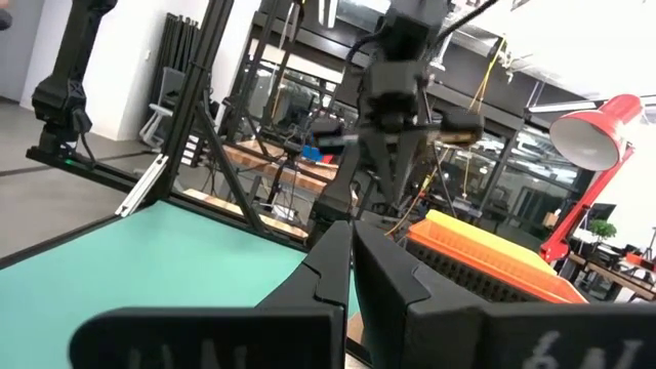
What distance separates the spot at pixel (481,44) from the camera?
4.26 meters
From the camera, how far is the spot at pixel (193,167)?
1.79 meters
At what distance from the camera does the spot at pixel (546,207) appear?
4.61 meters
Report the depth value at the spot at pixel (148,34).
3.68 meters
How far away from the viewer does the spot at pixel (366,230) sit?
0.10 meters
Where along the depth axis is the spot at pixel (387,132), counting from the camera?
0.36 meters
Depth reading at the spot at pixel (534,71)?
4.34 meters
